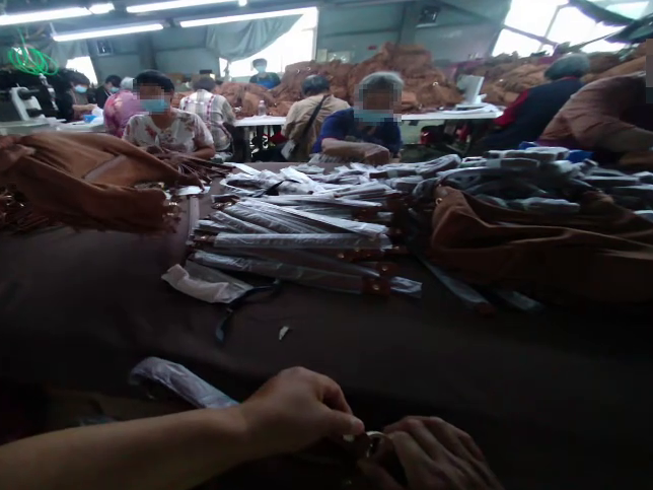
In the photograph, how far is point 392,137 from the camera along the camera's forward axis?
1.663 m

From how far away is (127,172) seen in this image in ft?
1.780

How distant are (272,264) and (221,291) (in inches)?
4.20

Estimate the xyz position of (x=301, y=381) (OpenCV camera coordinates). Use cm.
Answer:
(-2.6, 16.0, 30.5)

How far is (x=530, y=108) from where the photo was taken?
236.5 centimetres

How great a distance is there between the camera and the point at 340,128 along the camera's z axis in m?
1.540

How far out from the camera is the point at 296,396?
0.937 feet

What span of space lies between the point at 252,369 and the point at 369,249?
1.057 feet

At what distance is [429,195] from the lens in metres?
0.763

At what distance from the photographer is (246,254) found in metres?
0.570

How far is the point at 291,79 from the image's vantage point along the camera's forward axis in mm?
3124

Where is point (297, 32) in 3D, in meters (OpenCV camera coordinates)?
(-0.649, -7.013, 7.426)

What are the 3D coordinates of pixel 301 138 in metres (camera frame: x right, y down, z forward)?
(-0.179, -1.020, 2.273)

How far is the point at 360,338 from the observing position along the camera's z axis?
45.8cm

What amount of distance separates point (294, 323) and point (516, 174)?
67.4cm
